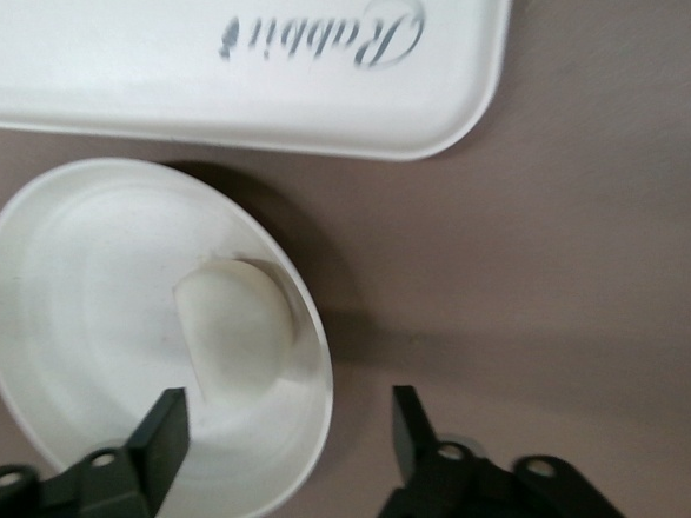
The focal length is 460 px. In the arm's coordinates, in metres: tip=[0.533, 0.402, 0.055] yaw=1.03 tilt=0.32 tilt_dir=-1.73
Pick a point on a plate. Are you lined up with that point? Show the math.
Plate: pixel (71, 306)
Where the gripper would land: (325, 343)
Error right in the picture ≈ -0.152 m
Error up in the picture ≈ 0.000 m
Picture right, in the arm's axes = (cos(yaw), sin(yaw)) = (cos(1.03), sin(1.03)) = (0.515, 0.857)
Picture up, in the arm's axes = (-sin(yaw), cos(yaw)) = (-0.857, 0.515)
Move = error right × picture right + error up × picture up = -0.152 × (0.515, 0.857) + 0.000 × (-0.857, 0.515) = (-0.078, -0.130) m
New position = tip + move = (0.533, 0.402) + (-0.078, -0.130) = (0.455, 0.272) m
Length of the move = √((-0.078)² + (-0.130)²) = 0.152 m
Lined up (within 0.02 m)? 0.152 ≥ 0.02, so no
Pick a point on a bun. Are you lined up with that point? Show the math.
Bun: pixel (236, 327)
Where the gripper would land: (325, 343)
Error right in the picture ≈ -0.047 m
Error up in the picture ≈ 0.001 m
Picture right, in the arm's axes = (cos(yaw), sin(yaw)) = (cos(1.03), sin(1.03)) = (0.515, 0.857)
Picture up, in the arm's axes = (-sin(yaw), cos(yaw)) = (-0.857, 0.515)
Move = error right × picture right + error up × picture up = -0.047 × (0.515, 0.857) + 0.001 × (-0.857, 0.515) = (-0.025, -0.040) m
New position = tip + move = (0.533, 0.402) + (-0.025, -0.040) = (0.508, 0.362) m
Length of the move = √((-0.025)² + (-0.040)²) = 0.047 m
Lined up (within 0.02 m)? 0.047 ≥ 0.02, so no
